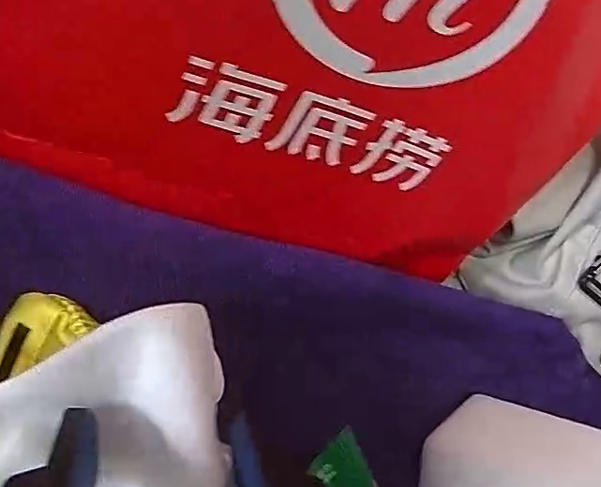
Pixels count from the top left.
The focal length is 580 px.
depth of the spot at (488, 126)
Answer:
19.7 centimeters
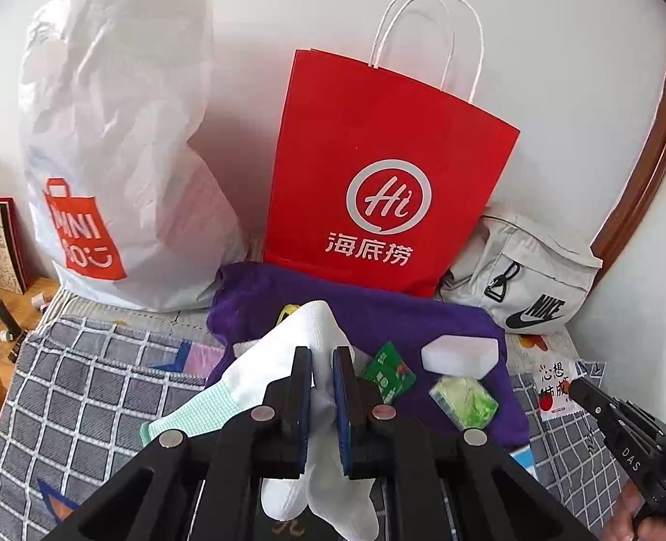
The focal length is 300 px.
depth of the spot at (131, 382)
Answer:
22.6 centimeters
